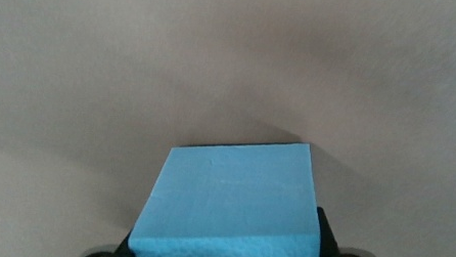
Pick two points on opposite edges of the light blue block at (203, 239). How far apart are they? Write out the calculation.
True size ≈ 5.9 cm
Edges: (129, 241), (319, 236)
Apparent size = √((319 − 129)² + (241 − 236)²) = 190 px
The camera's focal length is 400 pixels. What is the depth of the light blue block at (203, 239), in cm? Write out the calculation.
Distance from the camera = focal length × true size ÷ apparent size = 400 × 5.9 ÷ 190 = 12.4 cm
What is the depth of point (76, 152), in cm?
18.1
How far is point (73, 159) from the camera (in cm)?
18.3
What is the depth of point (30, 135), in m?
0.180
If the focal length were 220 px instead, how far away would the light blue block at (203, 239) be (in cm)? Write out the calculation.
Distance from the camera = focal length × true size ÷ apparent size = 220 × 5.9 ÷ 190 = 6.8 cm
